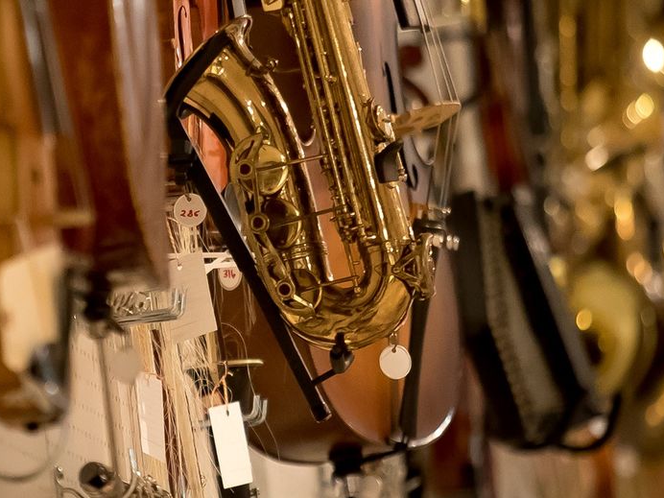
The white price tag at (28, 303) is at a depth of 1.38m.
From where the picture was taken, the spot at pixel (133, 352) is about 1.47m away.
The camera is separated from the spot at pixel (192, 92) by 1.47m.
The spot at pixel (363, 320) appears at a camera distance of 1.51m.
